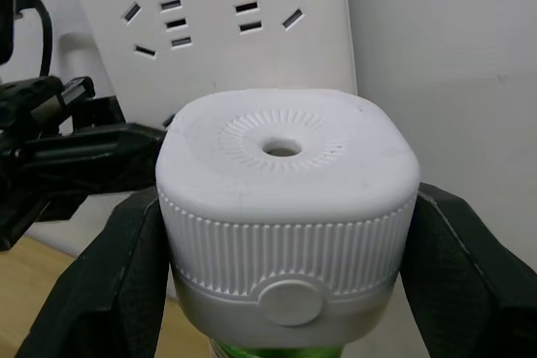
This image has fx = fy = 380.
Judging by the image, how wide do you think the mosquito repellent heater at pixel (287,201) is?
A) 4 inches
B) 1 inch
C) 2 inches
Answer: C) 2 inches
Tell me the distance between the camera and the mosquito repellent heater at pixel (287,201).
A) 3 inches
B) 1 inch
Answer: A) 3 inches
